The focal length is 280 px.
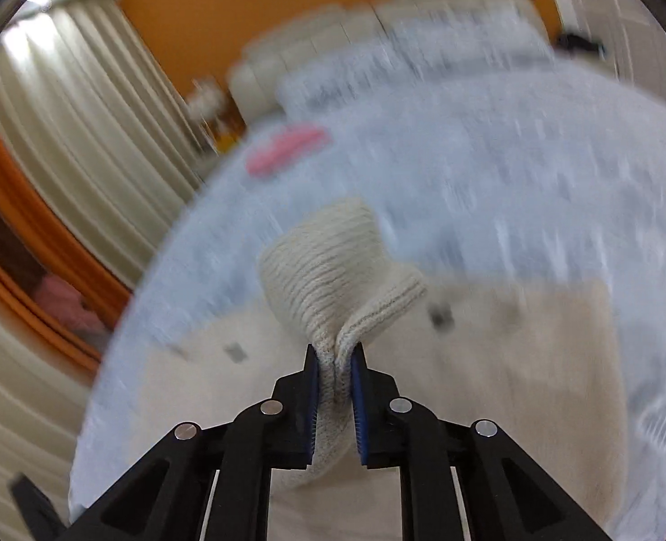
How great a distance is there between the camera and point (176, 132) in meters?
1.573

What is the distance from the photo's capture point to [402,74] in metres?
0.881

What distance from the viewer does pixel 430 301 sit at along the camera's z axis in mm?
246

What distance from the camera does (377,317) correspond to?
0.118 metres

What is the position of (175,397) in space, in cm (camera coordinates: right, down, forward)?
(-21.3, 16.9, 30.6)

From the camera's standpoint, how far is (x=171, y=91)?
1526 millimetres

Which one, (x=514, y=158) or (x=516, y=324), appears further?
(x=514, y=158)

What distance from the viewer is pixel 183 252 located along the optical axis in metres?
0.621

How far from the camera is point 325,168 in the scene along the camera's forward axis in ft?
1.822

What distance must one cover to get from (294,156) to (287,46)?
103.9 cm

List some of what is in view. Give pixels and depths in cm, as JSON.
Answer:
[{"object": "ribbed sleeve cuff", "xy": [331, 270], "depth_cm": 12.9}]

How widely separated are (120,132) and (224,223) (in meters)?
1.299

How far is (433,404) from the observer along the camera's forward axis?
18.3 centimetres

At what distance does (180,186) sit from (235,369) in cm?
165.0

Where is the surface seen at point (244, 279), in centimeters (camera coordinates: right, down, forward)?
(-13.4, 1.3, 41.0)

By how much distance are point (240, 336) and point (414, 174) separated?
0.341m

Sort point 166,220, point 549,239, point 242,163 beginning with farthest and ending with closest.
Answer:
point 166,220 → point 242,163 → point 549,239

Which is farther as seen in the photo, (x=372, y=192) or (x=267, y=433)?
(x=372, y=192)
